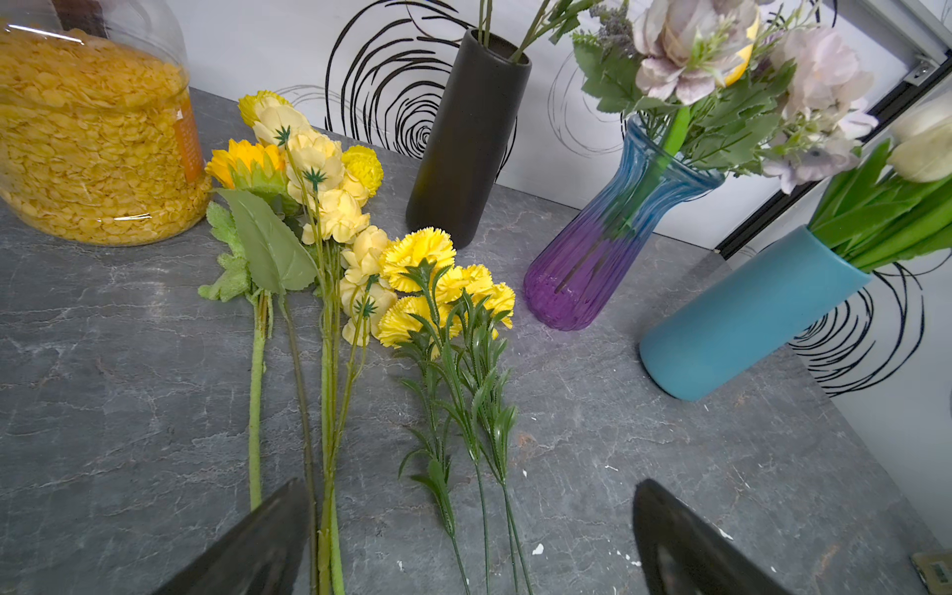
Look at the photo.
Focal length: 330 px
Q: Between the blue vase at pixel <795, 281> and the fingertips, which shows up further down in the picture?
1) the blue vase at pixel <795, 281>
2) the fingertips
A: 2) the fingertips
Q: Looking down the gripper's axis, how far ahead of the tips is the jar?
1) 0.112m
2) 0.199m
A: 2) 0.199m
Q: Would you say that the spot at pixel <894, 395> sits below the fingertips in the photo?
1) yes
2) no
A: 2) no
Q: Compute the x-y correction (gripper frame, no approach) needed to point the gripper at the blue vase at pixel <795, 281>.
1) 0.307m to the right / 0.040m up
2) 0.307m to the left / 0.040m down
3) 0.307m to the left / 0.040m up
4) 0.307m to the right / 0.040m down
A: 4) 0.307m to the right / 0.040m down
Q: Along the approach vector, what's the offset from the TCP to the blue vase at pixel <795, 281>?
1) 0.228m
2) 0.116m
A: 1) 0.228m
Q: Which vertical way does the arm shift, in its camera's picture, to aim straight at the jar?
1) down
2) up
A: 2) up
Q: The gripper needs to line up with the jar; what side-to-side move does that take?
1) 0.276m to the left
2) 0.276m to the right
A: 1) 0.276m to the left
